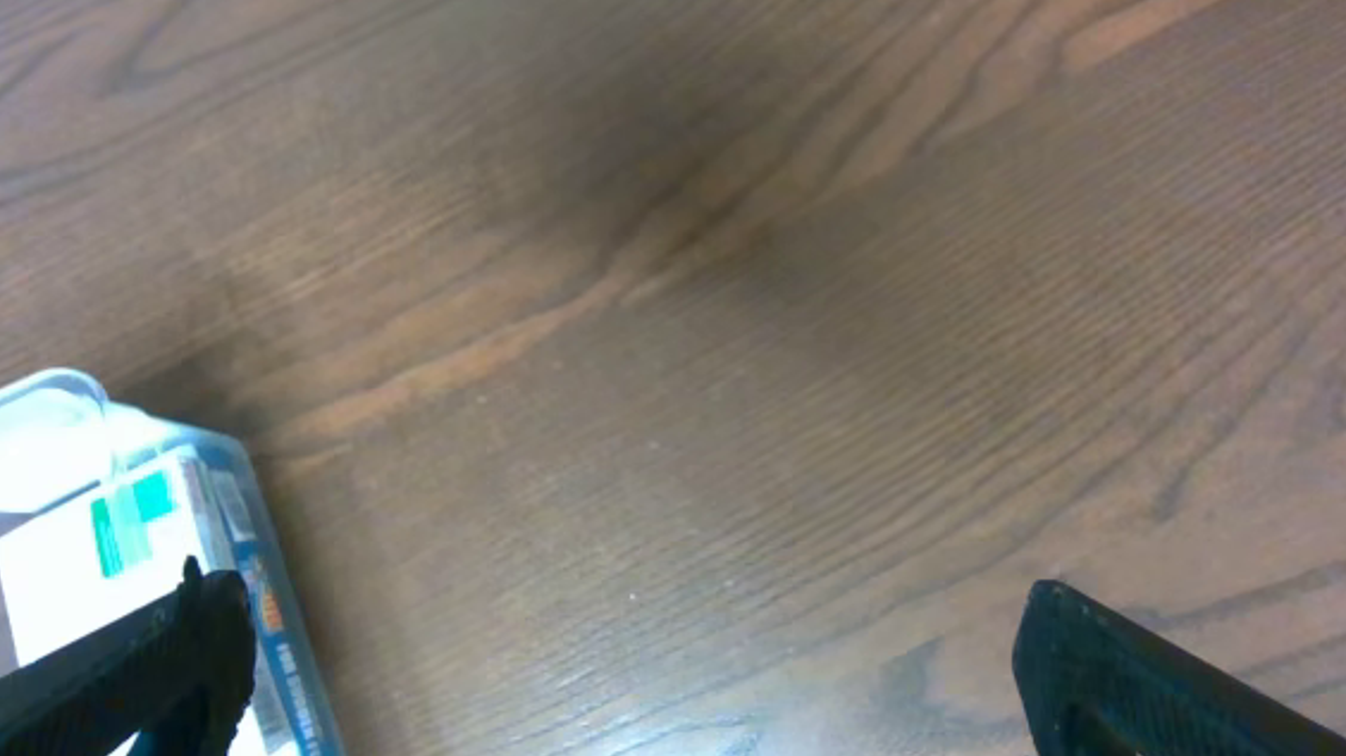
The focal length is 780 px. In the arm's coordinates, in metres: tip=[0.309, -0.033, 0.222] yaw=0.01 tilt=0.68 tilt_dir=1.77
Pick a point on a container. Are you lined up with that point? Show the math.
Container: at (32, 516)
Where the gripper would land, going straight down: (717, 575)
Gap right in the image ~ -0.325 m
Gap up in the image ~ 0.021 m
Image right, in the arm's axes = (cos(yaw), sin(yaw)) = (cos(0.01), sin(0.01)) = (1.000, 0.010)
Image up, in the arm's axes = (-sin(yaw), cos(yaw)) = (-0.010, 1.000)
Move = gap right * image right + gap up * image up = -0.325 * (1.000, 0.010) + 0.021 * (-0.010, 1.000) = (-0.325, 0.018) m
New position = tip + move = (0.309, -0.033) + (-0.325, 0.018) = (-0.016, -0.015) m
Distance to move = sqrt((-0.325)**2 + 0.018**2) = 0.325 m
Lined up (within 0.02 m)? 0.325 >= 0.02, so no
